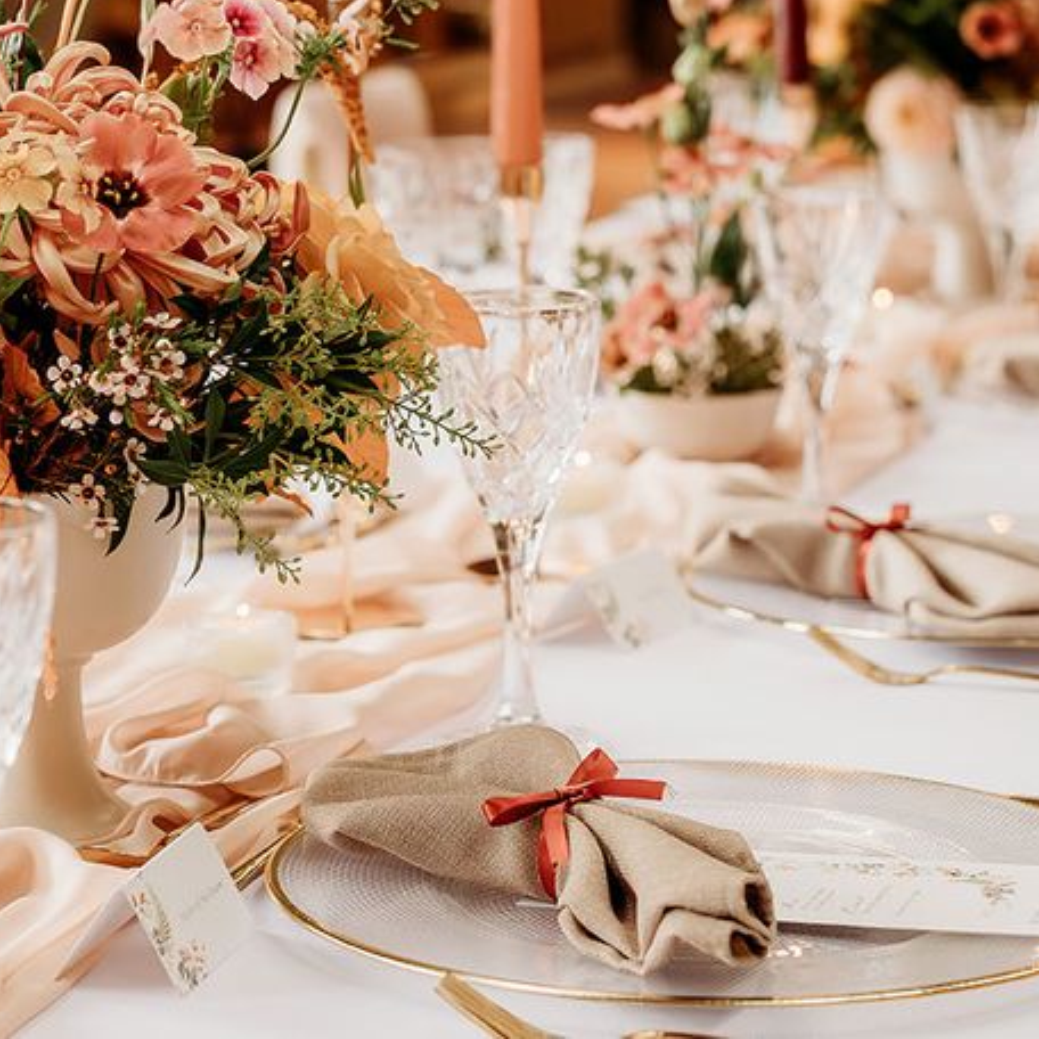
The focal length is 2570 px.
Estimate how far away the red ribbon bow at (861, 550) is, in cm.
159.9
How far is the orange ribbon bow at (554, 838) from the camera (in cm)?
107.8
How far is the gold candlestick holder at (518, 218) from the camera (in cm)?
179.7
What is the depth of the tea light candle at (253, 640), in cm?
143.6
